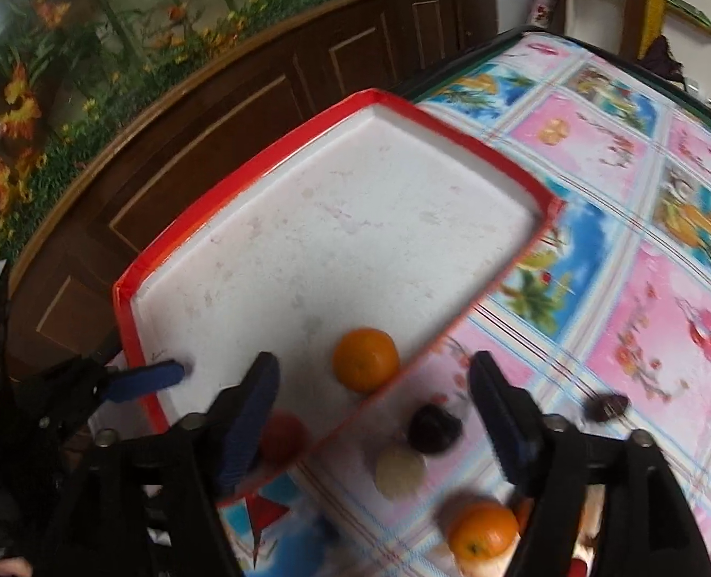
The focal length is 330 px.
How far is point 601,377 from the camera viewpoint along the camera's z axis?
14.7 centimetres

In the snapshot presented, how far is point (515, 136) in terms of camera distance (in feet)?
0.801

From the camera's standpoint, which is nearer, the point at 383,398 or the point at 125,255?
the point at 383,398

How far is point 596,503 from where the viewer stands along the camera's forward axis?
11.0 centimetres

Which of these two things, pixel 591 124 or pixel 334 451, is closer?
pixel 334 451

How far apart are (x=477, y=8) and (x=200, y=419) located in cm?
159.1

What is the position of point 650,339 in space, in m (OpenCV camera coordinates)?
(0.188, 0.036, 0.144)

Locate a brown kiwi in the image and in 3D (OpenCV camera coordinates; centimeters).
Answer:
[400, 471], at (2.0, 8.7, 13.7)

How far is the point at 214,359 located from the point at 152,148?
0.740 meters

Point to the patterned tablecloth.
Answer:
(657,317)

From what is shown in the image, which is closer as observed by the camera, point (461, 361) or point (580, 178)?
point (461, 361)

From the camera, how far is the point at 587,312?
0.546 feet

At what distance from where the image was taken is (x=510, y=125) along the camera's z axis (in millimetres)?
251

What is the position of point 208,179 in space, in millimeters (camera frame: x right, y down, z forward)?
(-428, -310, 841)

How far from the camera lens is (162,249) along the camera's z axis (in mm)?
236

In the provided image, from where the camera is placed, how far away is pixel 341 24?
2.616 ft

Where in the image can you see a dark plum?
(434, 428)

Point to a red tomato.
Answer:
(283,436)

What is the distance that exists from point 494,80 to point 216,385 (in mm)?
390

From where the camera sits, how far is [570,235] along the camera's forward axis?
0.634ft

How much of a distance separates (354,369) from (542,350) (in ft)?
0.358
